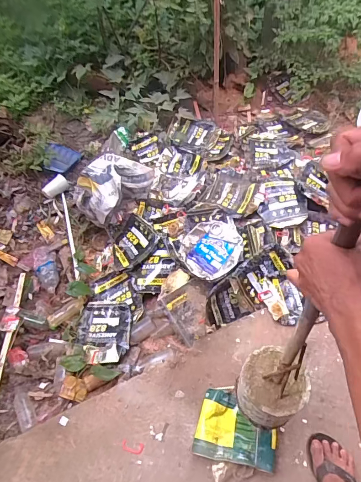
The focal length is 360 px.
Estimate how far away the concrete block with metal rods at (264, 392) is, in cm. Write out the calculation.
Edge pixels: (272, 345), (272, 429)
Real size ~ 21.5 cm
Size in the image = 429 - 345 = 84 px
Distance from the camera = focal length * real size / size in the image = 360 * 21.5 / 84 = 92.1 cm
